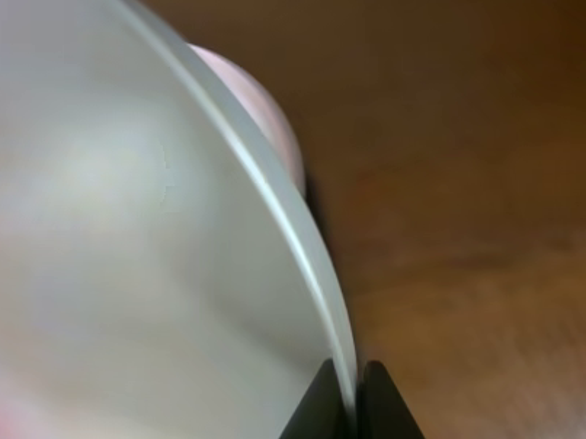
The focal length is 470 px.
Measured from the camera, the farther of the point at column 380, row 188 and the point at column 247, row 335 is the point at column 380, row 188.
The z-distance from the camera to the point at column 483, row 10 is 36 centimetres.
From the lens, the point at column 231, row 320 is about 12 centimetres away.
